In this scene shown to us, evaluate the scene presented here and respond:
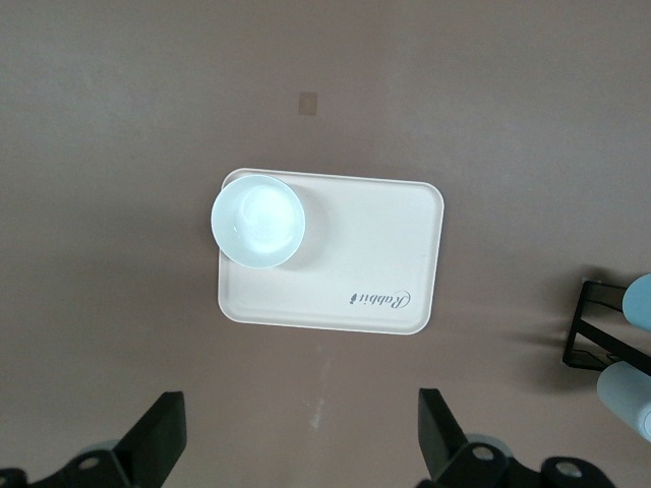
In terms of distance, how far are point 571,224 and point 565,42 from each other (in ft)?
0.794

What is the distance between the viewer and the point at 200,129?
1.753 ft

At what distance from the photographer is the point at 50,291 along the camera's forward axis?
0.577 metres

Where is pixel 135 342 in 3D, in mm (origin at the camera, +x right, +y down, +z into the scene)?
(-290, 141, 590)

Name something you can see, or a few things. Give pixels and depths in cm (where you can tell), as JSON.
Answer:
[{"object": "bowl", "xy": [258, 222], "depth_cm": 54.1}, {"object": "tray", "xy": [397, 264], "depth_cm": 56.4}, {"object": "light blue cup", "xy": [641, 301]}]

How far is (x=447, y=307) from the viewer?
22.73 inches

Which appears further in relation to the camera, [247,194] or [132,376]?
[132,376]

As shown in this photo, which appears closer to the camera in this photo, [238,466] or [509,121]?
[509,121]

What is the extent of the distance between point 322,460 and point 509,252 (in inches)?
16.92

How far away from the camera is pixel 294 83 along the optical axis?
523 millimetres

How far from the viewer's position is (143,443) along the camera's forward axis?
0.116 meters

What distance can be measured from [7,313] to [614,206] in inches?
35.29

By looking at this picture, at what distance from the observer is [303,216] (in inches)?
19.66

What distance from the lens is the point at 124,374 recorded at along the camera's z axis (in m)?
0.600

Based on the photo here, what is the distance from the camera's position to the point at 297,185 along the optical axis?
0.545 metres

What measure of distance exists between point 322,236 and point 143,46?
0.346 m

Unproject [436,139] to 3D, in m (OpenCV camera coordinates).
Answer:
(0.147, -0.148, 0.534)

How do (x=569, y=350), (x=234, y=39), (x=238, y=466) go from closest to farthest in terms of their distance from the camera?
1. (x=234, y=39)
2. (x=569, y=350)
3. (x=238, y=466)
